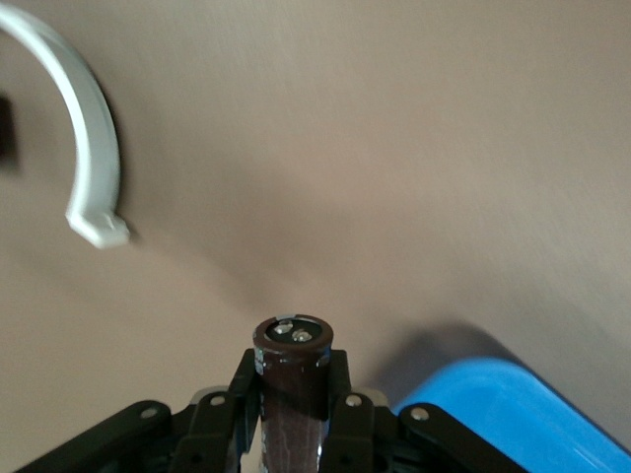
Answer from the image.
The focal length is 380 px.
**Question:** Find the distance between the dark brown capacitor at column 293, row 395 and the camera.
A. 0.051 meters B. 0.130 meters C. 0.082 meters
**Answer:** B

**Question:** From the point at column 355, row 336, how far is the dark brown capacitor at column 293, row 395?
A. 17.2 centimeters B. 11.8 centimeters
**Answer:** B

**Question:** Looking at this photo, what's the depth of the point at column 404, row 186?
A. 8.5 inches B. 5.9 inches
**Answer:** A

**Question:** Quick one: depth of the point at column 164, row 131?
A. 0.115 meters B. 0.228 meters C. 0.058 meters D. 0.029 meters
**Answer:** B

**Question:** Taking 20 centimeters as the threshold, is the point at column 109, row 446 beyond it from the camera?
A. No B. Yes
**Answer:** A

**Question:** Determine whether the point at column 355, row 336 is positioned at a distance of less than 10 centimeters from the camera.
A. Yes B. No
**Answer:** B

